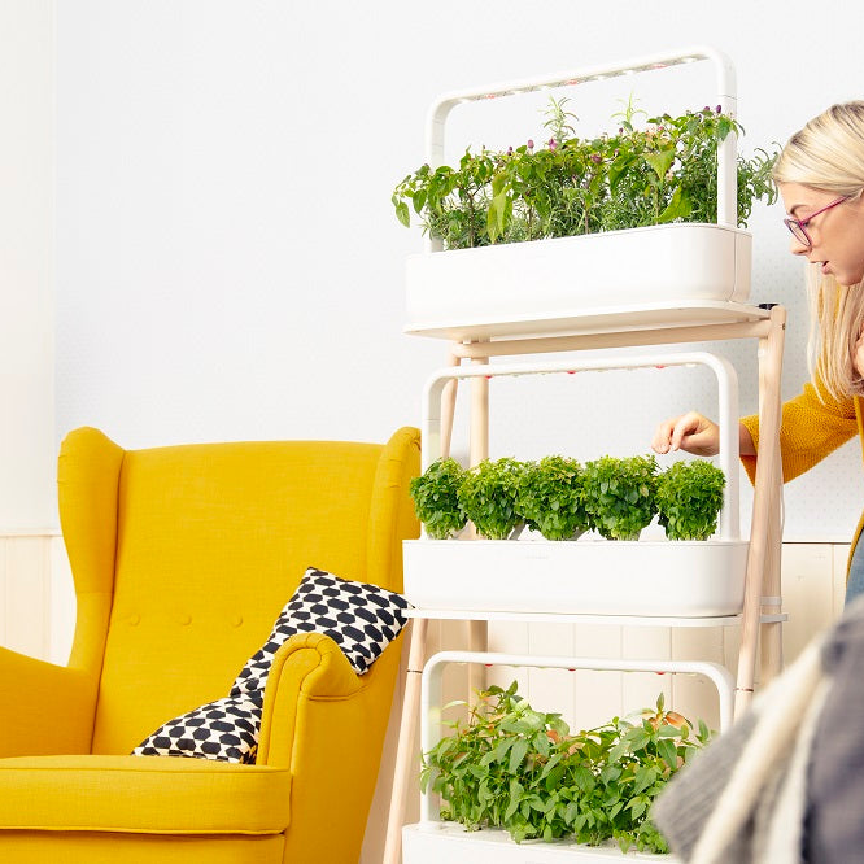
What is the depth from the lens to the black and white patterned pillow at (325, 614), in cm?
243.9
